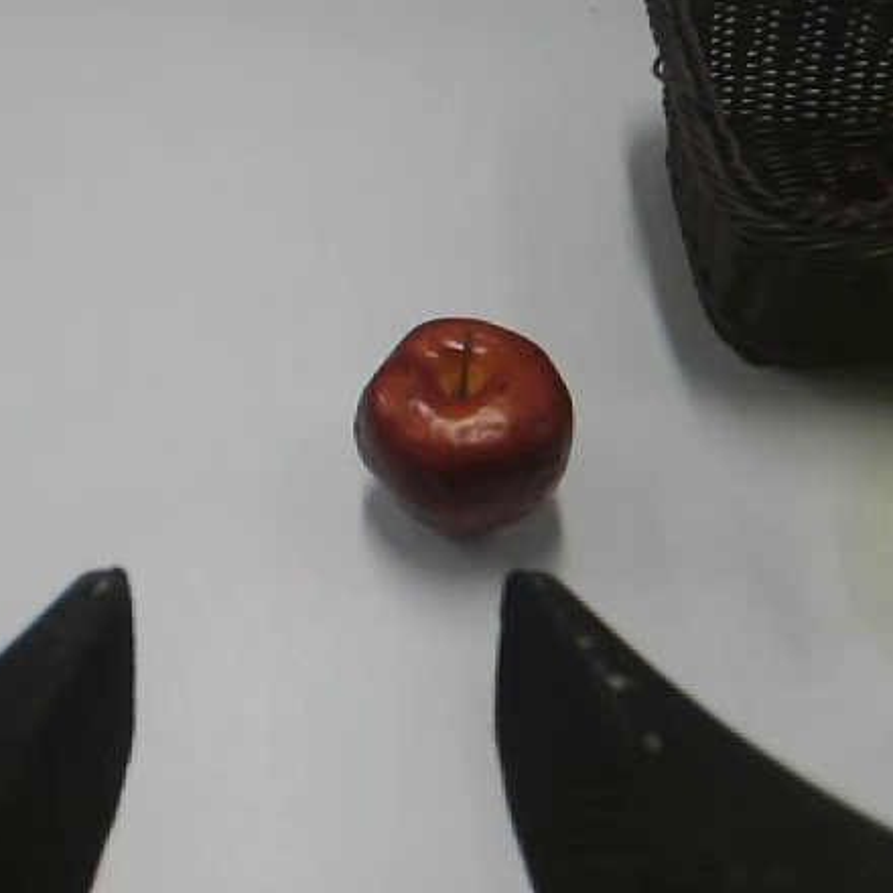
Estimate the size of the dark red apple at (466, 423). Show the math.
True size ≈ 7.3 cm
Endpoints: (394, 351), (543, 500)
Apparent size = sqrt((543 - 394)^2 + (500 - 351)^2) = 211 px
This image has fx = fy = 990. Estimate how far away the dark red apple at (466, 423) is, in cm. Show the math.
Depth = focal length * true size / apparent size = 990 * 7.3 / 211 = 34.3 cm
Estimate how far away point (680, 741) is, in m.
0.081
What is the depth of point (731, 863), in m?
0.064
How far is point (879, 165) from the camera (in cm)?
48.3
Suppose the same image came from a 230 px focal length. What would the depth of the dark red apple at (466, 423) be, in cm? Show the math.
Depth = focal length * true size / apparent size = 230 * 7.3 / 211 = 8.0 cm
